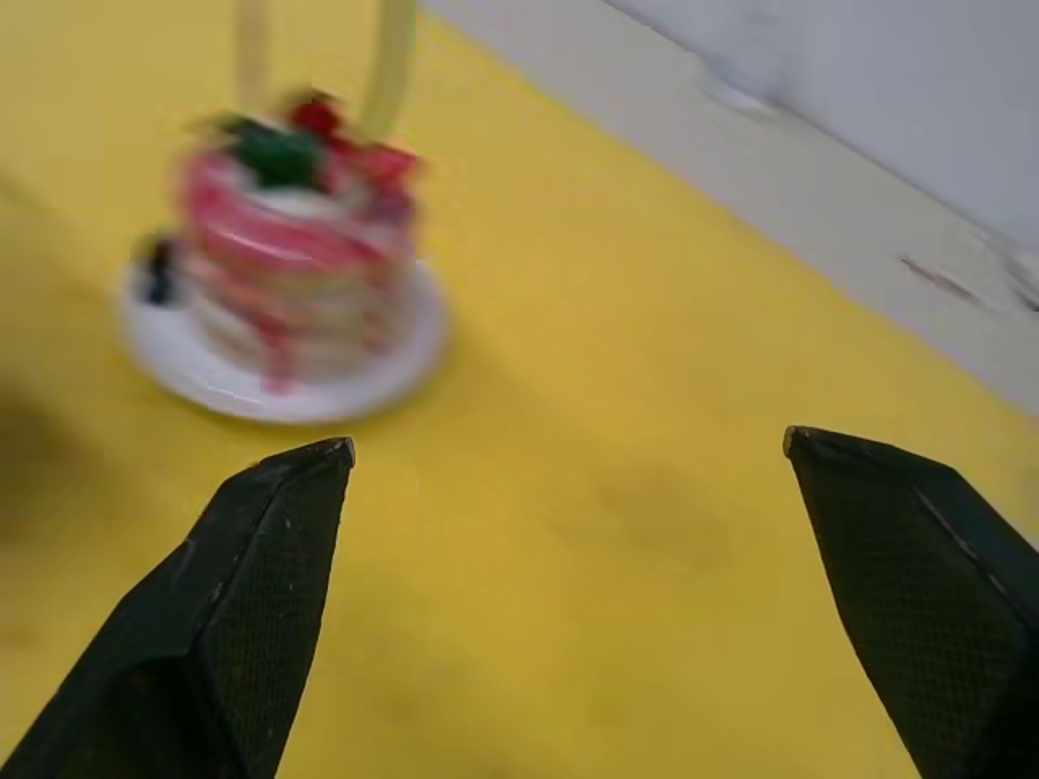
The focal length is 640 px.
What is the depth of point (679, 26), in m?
0.661
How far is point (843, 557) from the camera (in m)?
0.087
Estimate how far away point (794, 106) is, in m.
0.598
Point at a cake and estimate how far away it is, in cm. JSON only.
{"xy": [294, 263], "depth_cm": 20.9}
